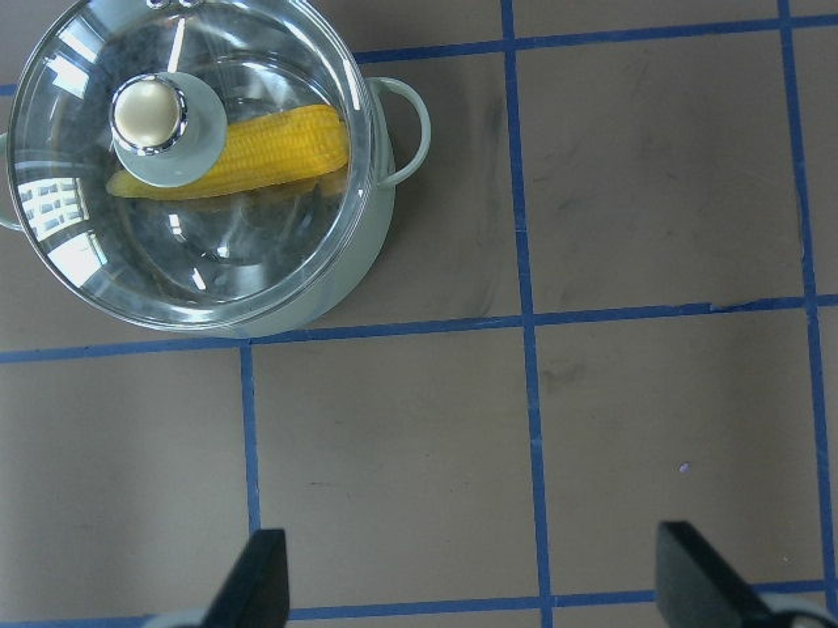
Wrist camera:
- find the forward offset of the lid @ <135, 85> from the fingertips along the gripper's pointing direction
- 18.4cm.
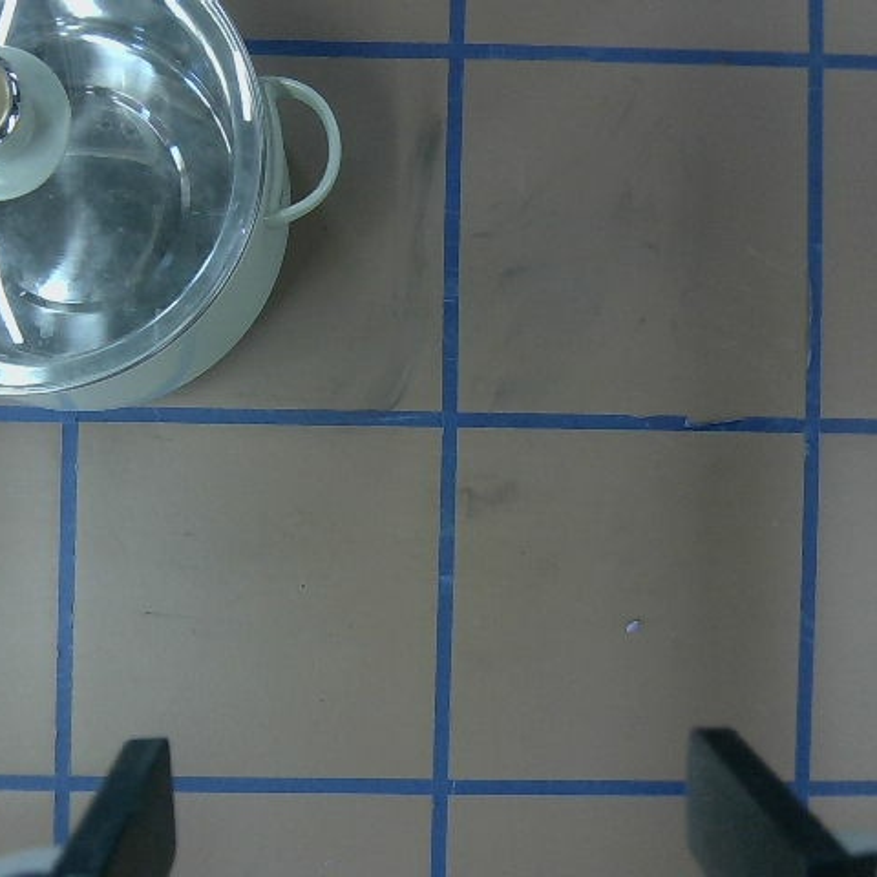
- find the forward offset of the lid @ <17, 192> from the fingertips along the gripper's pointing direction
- 22.9cm.
